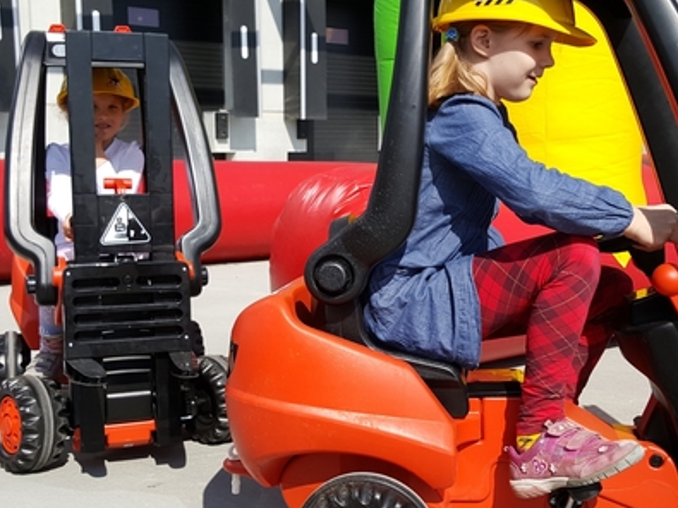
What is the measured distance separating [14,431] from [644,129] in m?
1.93

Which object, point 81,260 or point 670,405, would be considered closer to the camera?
point 670,405

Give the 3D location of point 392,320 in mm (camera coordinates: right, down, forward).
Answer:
(103, 128, 1811)

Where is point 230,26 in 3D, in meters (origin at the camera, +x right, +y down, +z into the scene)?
(-1.36, -2.86, 11.76)

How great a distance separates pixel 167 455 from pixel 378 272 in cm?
134

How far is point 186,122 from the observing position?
117 inches

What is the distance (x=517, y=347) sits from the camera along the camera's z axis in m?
3.34

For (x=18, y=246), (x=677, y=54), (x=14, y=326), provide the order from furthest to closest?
(x=14, y=326)
(x=18, y=246)
(x=677, y=54)

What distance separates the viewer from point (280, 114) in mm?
12524

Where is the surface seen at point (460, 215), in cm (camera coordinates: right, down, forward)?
(24, -8, 184)

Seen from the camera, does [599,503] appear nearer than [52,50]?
Yes

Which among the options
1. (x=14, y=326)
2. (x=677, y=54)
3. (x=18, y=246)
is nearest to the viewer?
(x=677, y=54)

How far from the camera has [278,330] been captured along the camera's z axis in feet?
6.07

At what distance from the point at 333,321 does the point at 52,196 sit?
158cm

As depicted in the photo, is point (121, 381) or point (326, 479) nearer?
point (326, 479)

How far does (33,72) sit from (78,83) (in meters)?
0.20

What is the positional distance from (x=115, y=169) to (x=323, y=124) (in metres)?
10.2

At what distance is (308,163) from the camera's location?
26.0ft

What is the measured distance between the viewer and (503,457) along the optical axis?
6.08 feet

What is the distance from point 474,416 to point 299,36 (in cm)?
1063

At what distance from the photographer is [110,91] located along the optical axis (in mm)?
3147

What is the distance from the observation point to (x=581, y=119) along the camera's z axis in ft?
12.8

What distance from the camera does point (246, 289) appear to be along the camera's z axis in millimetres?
6005
